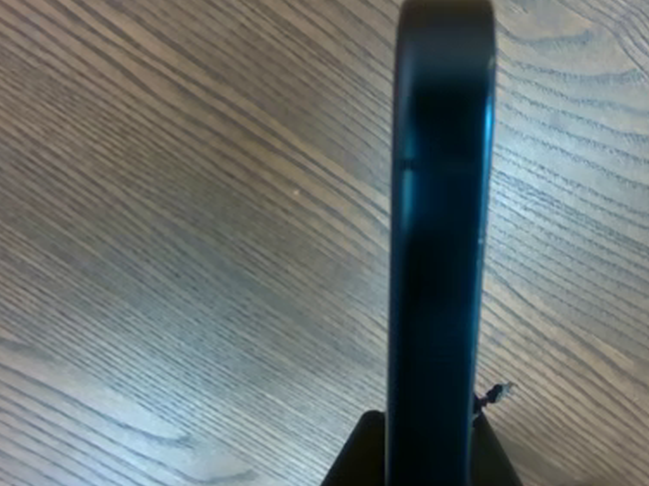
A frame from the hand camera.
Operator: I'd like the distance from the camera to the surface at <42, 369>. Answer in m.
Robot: Estimated at 0.302 meters.
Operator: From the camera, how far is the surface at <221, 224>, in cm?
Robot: The surface at <221, 224> sits about 28.2 centimeters away.
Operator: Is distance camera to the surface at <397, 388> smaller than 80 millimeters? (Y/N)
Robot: Y.
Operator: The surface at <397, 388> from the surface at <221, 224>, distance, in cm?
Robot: It comes to 22.7 centimeters.
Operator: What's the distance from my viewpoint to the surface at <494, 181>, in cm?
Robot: The depth is 26.9 centimeters.
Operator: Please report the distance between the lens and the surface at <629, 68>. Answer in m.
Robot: Looks like 0.254 meters.
